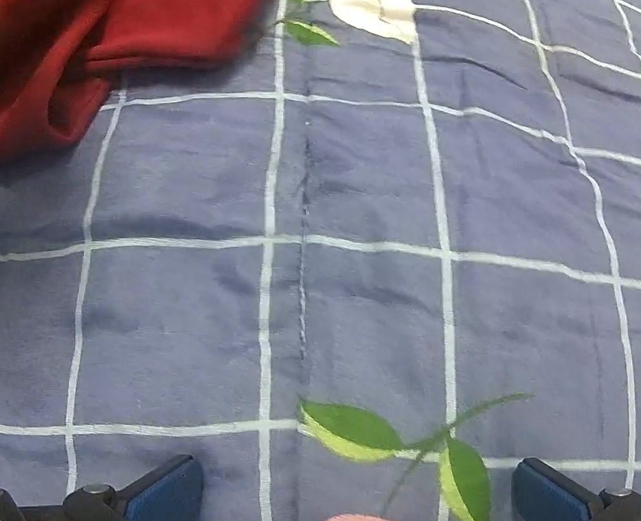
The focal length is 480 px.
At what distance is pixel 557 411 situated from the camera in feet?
0.481

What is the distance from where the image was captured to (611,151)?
19.0 centimetres

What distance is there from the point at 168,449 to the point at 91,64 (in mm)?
168

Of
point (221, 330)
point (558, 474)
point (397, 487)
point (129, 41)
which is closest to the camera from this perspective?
point (558, 474)

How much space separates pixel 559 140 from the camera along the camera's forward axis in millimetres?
191

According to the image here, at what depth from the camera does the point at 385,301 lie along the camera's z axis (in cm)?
16.4

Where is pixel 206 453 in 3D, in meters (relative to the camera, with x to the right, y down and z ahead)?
(-0.038, 0.062, 0.147)

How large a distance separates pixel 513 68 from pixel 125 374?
212 mm

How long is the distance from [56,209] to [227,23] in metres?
0.105

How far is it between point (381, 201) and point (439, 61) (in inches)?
3.23

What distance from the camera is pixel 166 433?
14.9cm

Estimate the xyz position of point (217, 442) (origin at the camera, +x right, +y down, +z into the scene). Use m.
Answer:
(-0.034, 0.058, 0.148)

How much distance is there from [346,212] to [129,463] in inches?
4.61

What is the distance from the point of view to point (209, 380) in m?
0.156

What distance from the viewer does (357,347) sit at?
159 millimetres

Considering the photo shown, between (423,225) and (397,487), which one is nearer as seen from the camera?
(397,487)

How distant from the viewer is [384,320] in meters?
0.162

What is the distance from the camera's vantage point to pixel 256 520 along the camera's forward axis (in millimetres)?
139

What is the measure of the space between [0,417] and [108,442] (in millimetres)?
51

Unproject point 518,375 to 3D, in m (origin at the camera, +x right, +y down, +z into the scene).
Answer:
(0.068, 0.038, 0.152)

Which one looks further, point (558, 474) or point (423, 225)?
point (423, 225)

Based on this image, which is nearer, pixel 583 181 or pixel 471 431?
pixel 471 431

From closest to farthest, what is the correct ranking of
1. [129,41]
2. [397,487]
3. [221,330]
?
[397,487]
[221,330]
[129,41]
